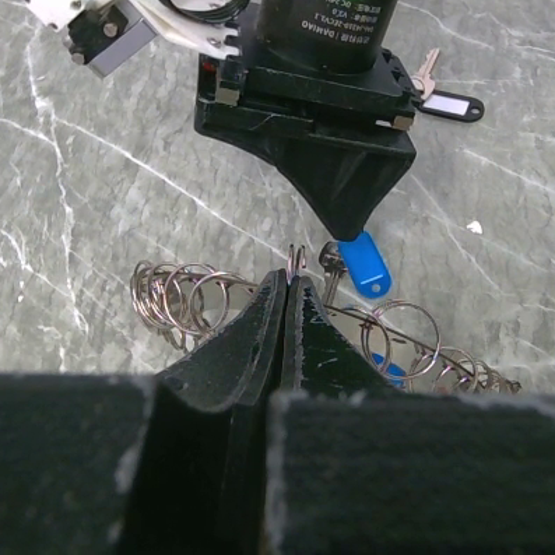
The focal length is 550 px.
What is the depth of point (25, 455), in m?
0.031
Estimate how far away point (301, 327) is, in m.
0.104
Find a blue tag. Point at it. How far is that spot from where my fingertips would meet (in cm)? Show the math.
Where the fingertips would meet: at (292, 288), depth ≈ 14.9 cm
Blue tag: at (369, 274), depth ≈ 32.7 cm
Ahead = object depth − fingertip depth = 32.7 − 14.9 = 17.8 cm
Right of the fingertips ≈ 3.9 cm
Down from the fingertips ≈ 1.3 cm
Distance = √(ahead² + right² + down²) = √(17.8² + 3.9² + 1.3²) = 18.3 cm
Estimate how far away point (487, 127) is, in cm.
37.2
